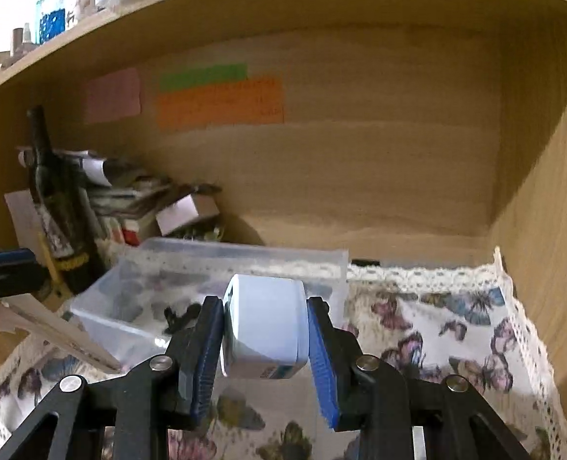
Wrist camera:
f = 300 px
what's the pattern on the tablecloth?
flowers or butterflies with small leaf-like marks
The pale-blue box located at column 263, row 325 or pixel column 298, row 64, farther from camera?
pixel column 298, row 64
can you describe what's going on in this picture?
a dark two-fingered gripper is holding a pale, rounded object over a table with a patterned cloth. behind it there's a see-through plastic bin, with a dark bottle and a pile of odds and ends off to the left. the back is a wooden panel with some coloured paper pieces stuck on it.
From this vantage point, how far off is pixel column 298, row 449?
approximately 0.192 metres
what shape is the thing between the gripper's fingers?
it's a squarish block shape with rounded corners and edges.
